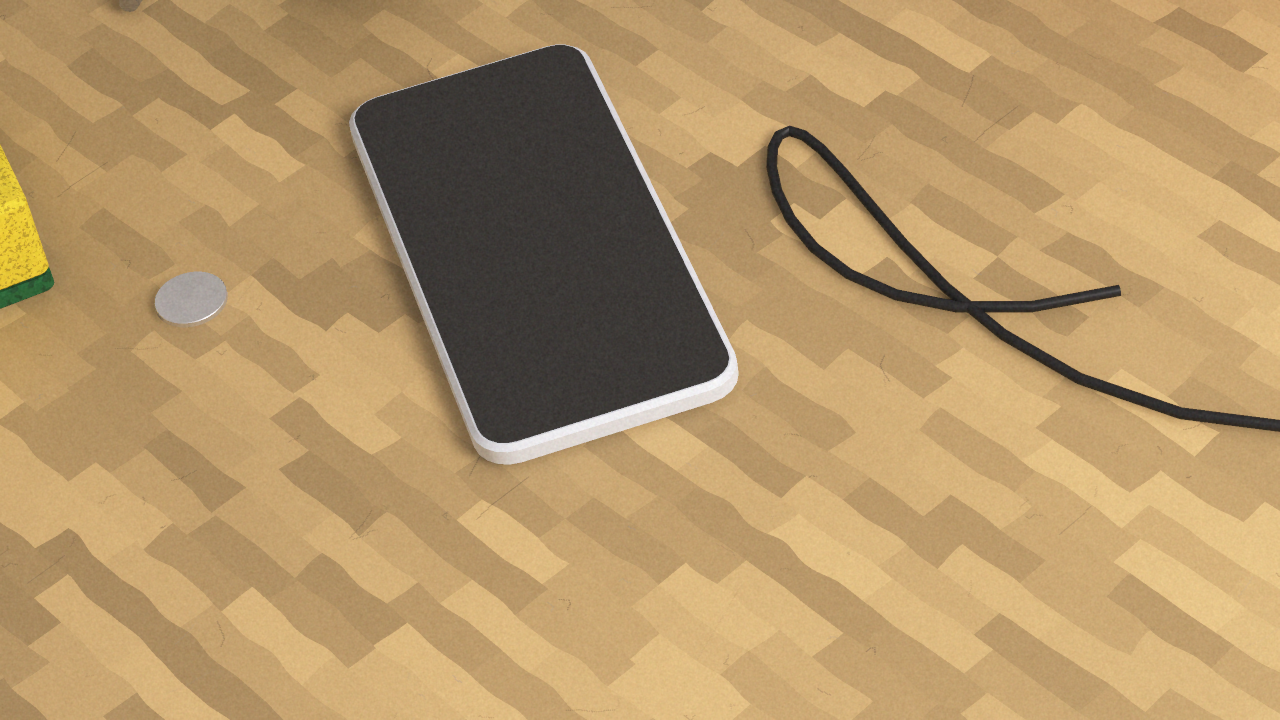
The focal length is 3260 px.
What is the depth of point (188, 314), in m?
0.949
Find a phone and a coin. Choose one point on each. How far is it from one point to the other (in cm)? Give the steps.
Phone: at (540, 255), depth ≈ 94.0 cm
Coin: at (190, 299), depth ≈ 95.3 cm
Offset in the image plane ≈ 10.3 cm
Depth offset = 95.3 - 94.0 = 1.3 cm
Straight-line distance = sqrt(offset in the image plane^2 + depth offset^2) = sqrt(10.3^2 + 1.3^2) = 10.4 cm
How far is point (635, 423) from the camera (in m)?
0.897
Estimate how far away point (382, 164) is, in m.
0.975
